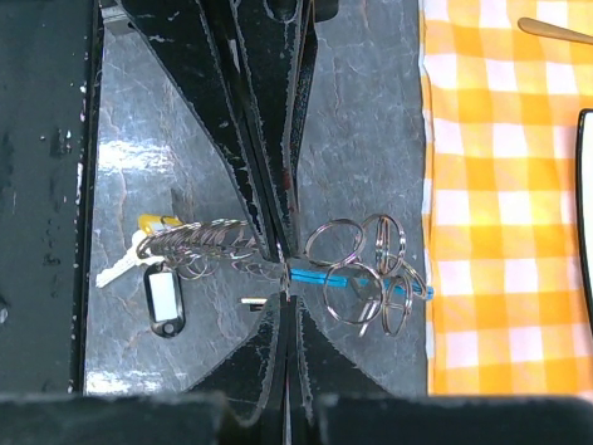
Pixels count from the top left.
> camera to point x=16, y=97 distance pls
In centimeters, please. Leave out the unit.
31.1
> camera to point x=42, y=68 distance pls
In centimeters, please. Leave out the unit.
31.6
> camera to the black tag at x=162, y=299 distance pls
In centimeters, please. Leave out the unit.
31.1
